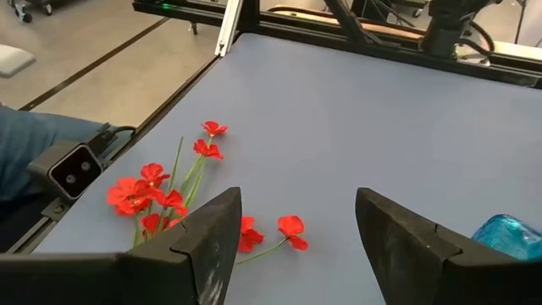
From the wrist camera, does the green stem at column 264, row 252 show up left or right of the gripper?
left

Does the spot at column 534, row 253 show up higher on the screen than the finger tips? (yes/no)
no

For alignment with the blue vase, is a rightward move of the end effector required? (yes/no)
yes

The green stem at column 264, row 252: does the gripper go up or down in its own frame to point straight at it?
down

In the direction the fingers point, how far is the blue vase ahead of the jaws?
42 millimetres

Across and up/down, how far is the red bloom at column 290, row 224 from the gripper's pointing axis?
right 4 millimetres / down 90 millimetres

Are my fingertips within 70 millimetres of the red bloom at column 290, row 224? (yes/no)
no

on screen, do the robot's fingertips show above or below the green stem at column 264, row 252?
above

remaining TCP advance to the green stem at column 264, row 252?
103 millimetres

